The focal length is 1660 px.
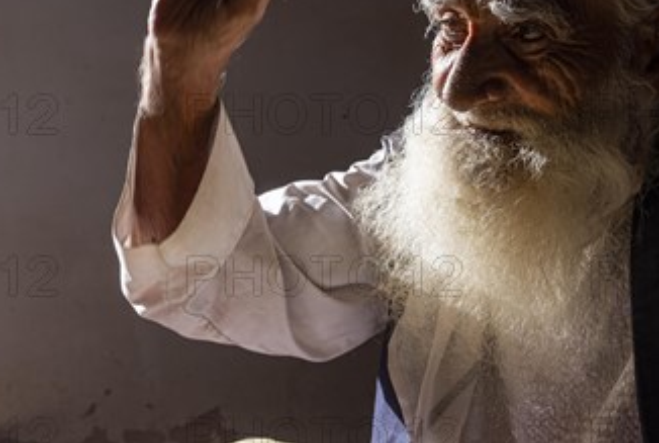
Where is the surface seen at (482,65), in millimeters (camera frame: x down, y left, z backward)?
(-228, -224, -2430)

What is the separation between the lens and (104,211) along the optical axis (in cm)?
474

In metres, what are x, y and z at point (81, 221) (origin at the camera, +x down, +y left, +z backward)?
(0.00, 0.70, -4.73)

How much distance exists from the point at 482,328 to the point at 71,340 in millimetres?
2352

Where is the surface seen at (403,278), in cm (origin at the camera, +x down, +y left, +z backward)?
(9, -12, -269)

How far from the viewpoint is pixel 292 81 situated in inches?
187

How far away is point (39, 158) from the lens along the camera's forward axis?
15.5 ft

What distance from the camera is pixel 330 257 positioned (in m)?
2.78

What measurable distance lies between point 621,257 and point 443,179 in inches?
11.6

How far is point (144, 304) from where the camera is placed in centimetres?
267

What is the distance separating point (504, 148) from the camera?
97.4 inches

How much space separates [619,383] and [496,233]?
0.29 meters

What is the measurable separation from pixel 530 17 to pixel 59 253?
2.59 meters

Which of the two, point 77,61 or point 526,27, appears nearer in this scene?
point 526,27

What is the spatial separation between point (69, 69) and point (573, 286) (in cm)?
249

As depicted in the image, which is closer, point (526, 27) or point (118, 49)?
point (526, 27)

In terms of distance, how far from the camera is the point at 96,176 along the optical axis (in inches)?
186

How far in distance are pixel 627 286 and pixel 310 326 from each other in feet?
1.93

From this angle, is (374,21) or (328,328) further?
(374,21)

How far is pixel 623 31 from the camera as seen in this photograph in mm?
2507

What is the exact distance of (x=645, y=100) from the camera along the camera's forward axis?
2.52 m
